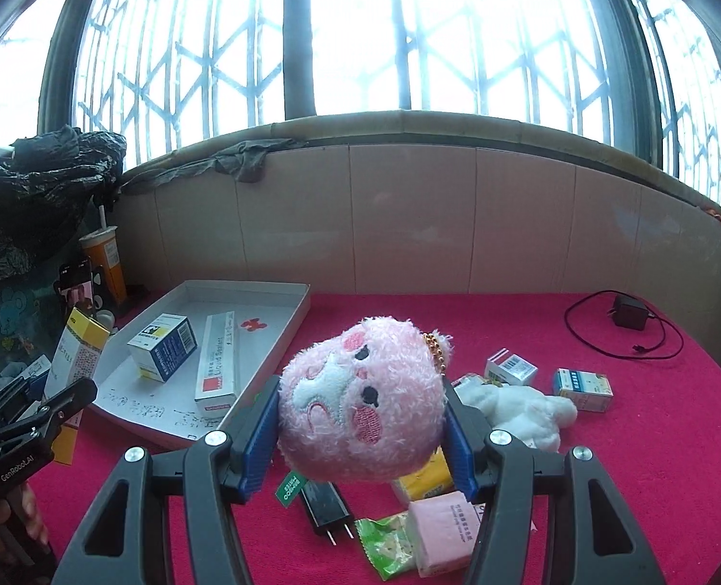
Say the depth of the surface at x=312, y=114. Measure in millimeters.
494 mm.
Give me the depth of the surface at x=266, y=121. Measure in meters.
0.597 m or so.
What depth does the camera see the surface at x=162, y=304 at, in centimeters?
Somewhere near 41.4 cm.
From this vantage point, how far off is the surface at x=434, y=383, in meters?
0.091 m from the camera.
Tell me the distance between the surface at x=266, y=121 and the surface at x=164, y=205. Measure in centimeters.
About 31.5 cm.
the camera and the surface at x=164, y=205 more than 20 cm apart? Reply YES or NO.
YES
